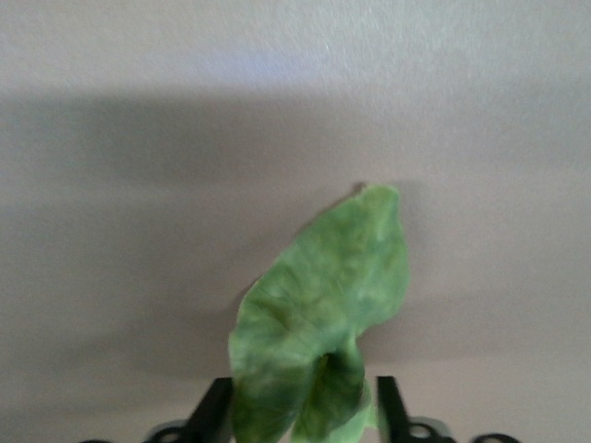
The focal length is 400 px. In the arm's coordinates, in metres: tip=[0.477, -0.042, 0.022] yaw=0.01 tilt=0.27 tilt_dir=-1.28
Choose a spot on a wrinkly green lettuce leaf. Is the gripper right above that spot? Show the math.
Wrinkly green lettuce leaf: pixel (336, 283)
Where the gripper would land: (305, 393)
Error right in the image ≈ 0.012 m
Error up in the image ≈ 0.055 m
Image right, in the arm's axes = (cos(yaw), sin(yaw)) = (cos(0.01), sin(0.01)) = (1.000, 0.010)
Image up, in the arm's axes = (-sin(yaw), cos(yaw)) = (-0.010, 1.000)
Move = error right × image right + error up × image up = 0.012 × (1.000, 0.010) + 0.055 × (-0.010, 1.000) = (0.011, 0.055) m
Target = tip + move = (0.477, -0.042) + (0.011, 0.055) = (0.488, 0.013) m
Distance to move = √(0.011² + 0.055²) = 0.056 m
Lined up (within 0.02 m)? 0.056 ≥ 0.02, so no
